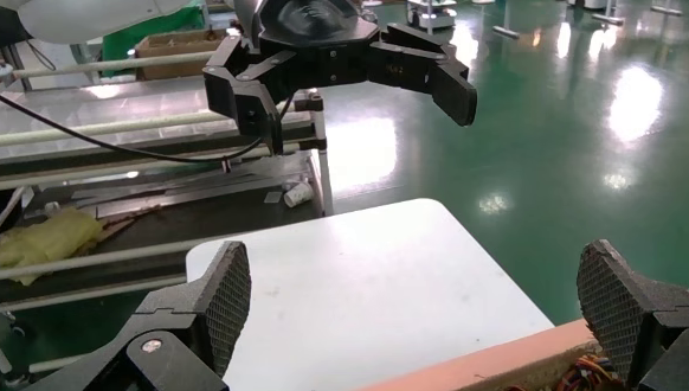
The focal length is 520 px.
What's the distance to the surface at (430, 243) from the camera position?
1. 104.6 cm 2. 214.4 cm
1.
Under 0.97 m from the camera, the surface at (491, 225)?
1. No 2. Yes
1.
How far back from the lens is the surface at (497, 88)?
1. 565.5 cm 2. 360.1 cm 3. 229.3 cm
2.
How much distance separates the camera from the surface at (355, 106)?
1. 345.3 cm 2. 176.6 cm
1.
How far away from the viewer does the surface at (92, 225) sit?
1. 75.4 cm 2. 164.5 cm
2.
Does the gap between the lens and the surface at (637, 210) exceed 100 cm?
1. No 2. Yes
2.
